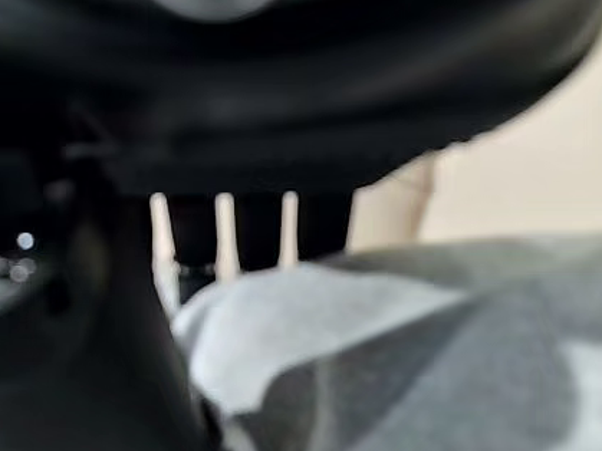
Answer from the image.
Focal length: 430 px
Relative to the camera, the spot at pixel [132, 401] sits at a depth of 7 cm.
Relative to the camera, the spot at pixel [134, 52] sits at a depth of 5 cm.
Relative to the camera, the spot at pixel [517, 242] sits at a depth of 15 cm.
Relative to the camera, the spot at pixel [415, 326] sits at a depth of 12 cm.
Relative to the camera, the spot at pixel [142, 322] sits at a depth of 7 cm.
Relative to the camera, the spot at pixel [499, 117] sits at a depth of 7 cm.
